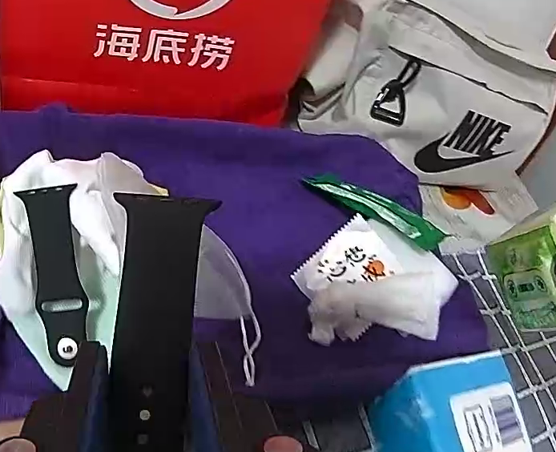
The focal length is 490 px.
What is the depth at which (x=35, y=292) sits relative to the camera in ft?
0.740

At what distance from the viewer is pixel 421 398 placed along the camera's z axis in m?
0.251

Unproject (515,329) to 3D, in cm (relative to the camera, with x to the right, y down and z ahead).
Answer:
(22.6, 9.1, 41.4)

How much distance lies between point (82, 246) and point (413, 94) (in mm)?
315

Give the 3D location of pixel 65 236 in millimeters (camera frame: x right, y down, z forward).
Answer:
(-104, 5, 226)

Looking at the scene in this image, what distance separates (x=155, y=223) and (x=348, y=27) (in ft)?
1.054

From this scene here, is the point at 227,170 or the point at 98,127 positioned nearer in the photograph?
the point at 98,127

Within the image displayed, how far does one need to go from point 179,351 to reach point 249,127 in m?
0.276

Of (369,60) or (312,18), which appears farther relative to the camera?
(369,60)

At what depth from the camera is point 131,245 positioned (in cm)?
13.4

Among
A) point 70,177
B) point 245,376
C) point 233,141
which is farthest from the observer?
point 233,141

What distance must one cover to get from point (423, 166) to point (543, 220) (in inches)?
10.81

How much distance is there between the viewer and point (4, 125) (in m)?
0.286

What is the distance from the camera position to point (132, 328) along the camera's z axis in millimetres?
122

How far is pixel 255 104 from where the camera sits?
14.91 inches

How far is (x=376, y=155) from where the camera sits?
16.64 inches

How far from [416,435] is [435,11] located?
32.3cm

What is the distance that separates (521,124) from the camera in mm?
488

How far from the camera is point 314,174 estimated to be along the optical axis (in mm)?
410

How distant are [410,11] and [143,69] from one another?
22.7cm

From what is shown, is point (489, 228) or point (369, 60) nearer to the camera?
point (369, 60)

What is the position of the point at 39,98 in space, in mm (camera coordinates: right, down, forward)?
(-167, -94, 314)

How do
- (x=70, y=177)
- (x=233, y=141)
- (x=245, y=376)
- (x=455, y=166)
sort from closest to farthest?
(x=70, y=177), (x=245, y=376), (x=233, y=141), (x=455, y=166)
